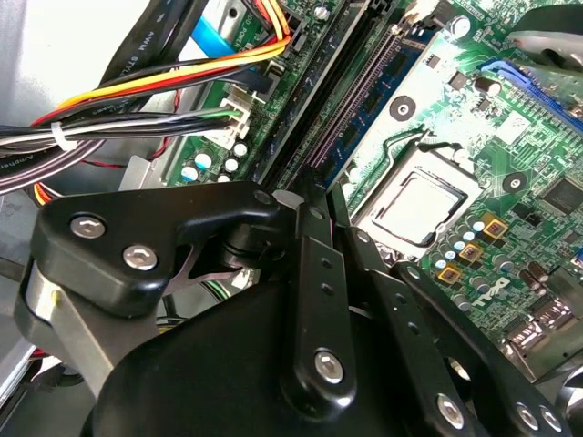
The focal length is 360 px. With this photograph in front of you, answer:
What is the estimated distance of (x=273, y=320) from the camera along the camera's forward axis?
8.0cm

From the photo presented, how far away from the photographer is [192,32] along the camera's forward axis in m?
0.109

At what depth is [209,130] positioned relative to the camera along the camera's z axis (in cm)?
13.4

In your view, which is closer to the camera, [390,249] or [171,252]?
[171,252]

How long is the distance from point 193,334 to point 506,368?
0.260ft

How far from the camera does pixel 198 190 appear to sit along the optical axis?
10.4 cm

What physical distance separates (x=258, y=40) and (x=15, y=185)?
0.343ft

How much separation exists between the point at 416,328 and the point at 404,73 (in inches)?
4.11

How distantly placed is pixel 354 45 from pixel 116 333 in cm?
13.3

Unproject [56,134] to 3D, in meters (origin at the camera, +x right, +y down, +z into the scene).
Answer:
(-0.072, -0.025, 0.110)

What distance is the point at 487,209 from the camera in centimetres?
19.1

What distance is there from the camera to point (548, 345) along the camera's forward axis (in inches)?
8.87

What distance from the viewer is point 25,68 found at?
0.170 metres

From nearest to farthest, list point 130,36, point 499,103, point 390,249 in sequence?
1. point 130,36
2. point 499,103
3. point 390,249

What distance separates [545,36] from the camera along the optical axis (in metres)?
0.111

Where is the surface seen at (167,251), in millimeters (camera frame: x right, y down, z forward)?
(-27, 8, 78)

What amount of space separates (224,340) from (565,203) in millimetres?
201

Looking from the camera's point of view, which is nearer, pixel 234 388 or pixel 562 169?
pixel 234 388

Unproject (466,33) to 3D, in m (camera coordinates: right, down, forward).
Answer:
(0.073, -0.076, 0.149)

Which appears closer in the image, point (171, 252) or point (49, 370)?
point (171, 252)

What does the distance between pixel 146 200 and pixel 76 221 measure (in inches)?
0.74

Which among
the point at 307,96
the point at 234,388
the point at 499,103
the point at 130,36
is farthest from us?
the point at 499,103

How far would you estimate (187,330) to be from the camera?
6.8 centimetres
